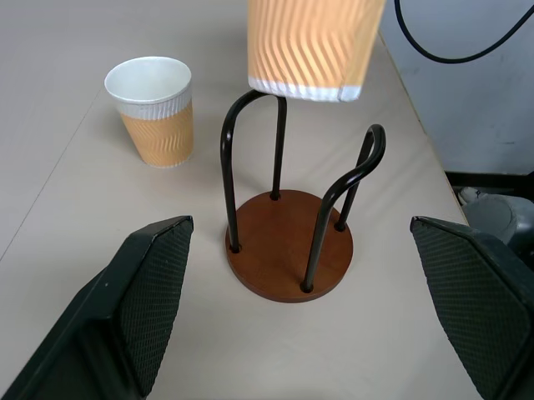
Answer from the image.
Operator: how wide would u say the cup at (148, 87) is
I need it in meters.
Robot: 0.059 metres
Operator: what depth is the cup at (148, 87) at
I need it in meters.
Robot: 0.313 metres
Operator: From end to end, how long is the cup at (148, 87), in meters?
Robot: 0.100 metres
